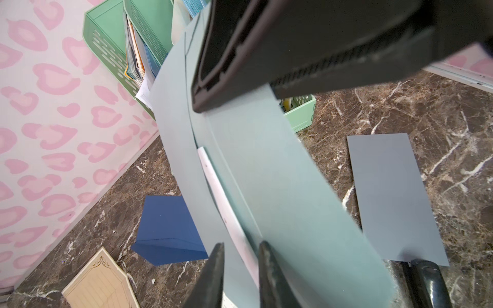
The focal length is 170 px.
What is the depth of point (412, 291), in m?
0.27
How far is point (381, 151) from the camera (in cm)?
35.2
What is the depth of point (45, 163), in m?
0.40
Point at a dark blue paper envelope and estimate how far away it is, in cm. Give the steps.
Location: (168, 242)
Edge pixels: (161, 196), (171, 263)
Size in pixels = √((171 - 161)² + (263 - 196)²) = 68 px
Physical size ≈ 15.3 cm
Distance = focal length · physical size / size in pixels = 170 · 15.3 / 68 = 38.2 cm
